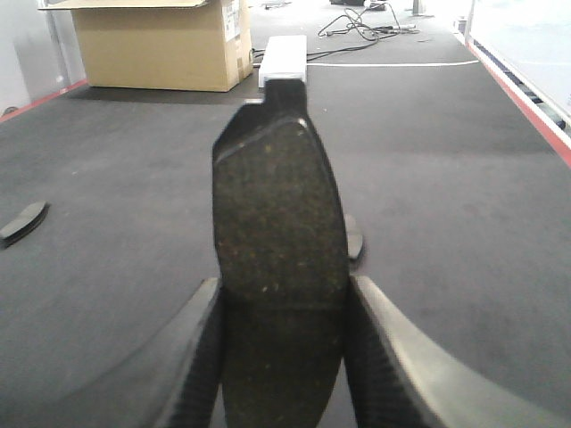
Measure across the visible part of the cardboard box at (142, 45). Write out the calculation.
Actual span ≈ 50.2 cm
Endpoints: (80, 45), (251, 45)
Span in the image = 251 − 80 = 171 px
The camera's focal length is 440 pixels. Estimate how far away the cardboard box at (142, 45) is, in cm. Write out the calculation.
Distance from the camera = focal length × actual span / span in the image = 440 × 50.2 / 171 = 129.2 cm
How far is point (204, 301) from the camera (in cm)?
10.8
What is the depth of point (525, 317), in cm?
47.1
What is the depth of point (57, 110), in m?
1.206
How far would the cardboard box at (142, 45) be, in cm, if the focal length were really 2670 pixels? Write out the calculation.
Distance from the camera = focal length × actual span / span in the image = 2670 × 50.2 / 171 = 783.8 cm
